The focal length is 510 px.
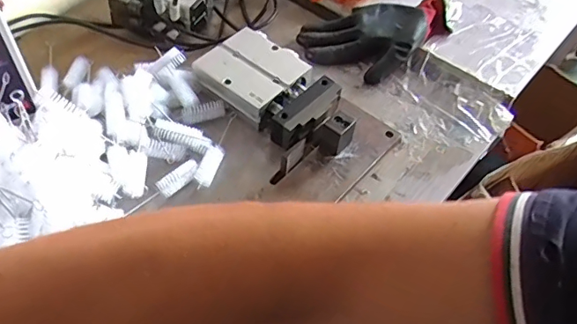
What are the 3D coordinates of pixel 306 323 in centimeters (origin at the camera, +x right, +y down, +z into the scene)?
(0.9, 7.7, 24.1)

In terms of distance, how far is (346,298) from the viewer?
0.232m

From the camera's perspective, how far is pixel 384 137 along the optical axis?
2.016 ft

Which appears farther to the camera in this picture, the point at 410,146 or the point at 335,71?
the point at 335,71

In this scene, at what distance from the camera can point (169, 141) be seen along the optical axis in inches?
21.84

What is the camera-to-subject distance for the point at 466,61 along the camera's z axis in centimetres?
71.1

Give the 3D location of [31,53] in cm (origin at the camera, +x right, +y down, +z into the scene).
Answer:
(-34.6, -14.7, 67.5)

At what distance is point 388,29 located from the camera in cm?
70.2

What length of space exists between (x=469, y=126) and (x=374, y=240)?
47.2cm

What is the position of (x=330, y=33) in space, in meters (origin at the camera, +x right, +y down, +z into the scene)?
(0.058, -0.179, 0.710)

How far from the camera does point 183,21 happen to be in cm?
68.1

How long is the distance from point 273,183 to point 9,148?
265mm

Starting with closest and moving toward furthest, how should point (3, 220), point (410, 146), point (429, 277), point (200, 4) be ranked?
point (429, 277) < point (3, 220) < point (410, 146) < point (200, 4)

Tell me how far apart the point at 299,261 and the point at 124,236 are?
8.5 cm

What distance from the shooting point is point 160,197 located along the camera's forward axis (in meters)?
0.528

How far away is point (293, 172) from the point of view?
0.566 metres

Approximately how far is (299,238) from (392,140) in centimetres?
41.0

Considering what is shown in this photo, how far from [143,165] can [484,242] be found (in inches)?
14.69

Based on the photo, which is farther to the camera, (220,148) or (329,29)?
(329,29)

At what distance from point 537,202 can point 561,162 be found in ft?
3.560

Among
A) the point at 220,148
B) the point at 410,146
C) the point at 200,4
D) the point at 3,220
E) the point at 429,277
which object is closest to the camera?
the point at 429,277

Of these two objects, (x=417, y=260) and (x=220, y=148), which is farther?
(x=220, y=148)

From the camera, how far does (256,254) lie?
0.766ft
